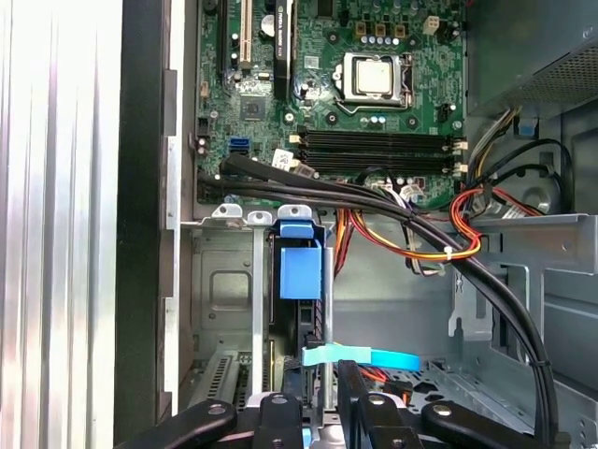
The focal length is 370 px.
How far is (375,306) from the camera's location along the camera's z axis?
1.150 ft

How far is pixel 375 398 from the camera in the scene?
110mm

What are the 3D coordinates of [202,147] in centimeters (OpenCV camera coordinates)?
(-8.3, -7.0, 31.5)

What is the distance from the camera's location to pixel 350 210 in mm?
277

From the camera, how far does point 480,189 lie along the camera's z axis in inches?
12.02

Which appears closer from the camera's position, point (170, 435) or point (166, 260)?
point (170, 435)

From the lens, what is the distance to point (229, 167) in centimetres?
28.2

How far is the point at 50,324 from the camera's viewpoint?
1.074 feet

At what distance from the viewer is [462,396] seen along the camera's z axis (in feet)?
0.919

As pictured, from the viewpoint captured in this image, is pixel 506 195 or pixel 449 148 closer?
pixel 506 195

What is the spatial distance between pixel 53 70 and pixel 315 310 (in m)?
0.326

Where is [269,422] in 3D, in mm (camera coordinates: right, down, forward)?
(-8, 50, 94)

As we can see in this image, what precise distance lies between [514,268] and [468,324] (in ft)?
0.185

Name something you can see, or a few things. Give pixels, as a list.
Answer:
- light blue data cable (359, 357)

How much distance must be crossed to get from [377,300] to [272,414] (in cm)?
26.6

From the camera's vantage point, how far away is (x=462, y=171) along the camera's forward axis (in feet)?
1.069

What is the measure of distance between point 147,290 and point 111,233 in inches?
7.72

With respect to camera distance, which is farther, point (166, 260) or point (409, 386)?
point (409, 386)
